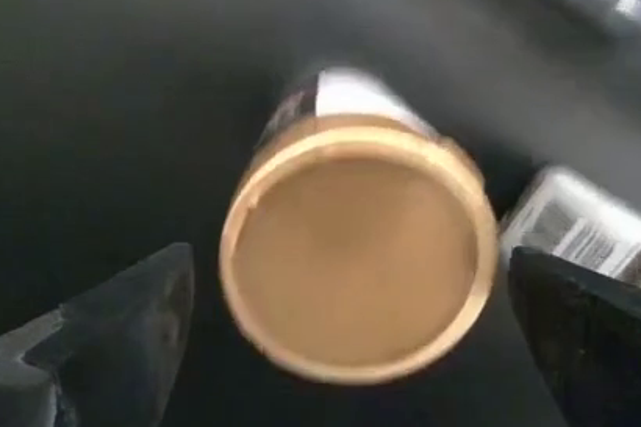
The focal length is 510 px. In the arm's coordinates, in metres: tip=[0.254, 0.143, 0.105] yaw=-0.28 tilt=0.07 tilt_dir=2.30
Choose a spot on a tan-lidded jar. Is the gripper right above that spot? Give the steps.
Tan-lidded jar: at (360, 236)
Where the gripper would land: (353, 260)
Offset right in the picture ~ 0.001 m
Offset up in the picture ~ 0.005 m
Picture right, in the arm's axes = (cos(yaw), sin(yaw)) = (cos(-0.28), sin(-0.28)) = (0.961, -0.276)
Picture up, in the arm's axes = (-sin(yaw), cos(yaw)) = (0.276, 0.961)
Move = offset right * picture right + offset up * picture up = 0.001 * (0.961, -0.276) + 0.005 * (0.276, 0.961) = (0.002, 0.005) m
Target = tip + move = (0.254, 0.143) + (0.002, 0.005) = (0.256, 0.148) m
Distance to move = sqrt(0.002**2 + 0.005**2) = 0.005 m
Lined up (within 0.02 m)? 0.005 < 0.02, so yes
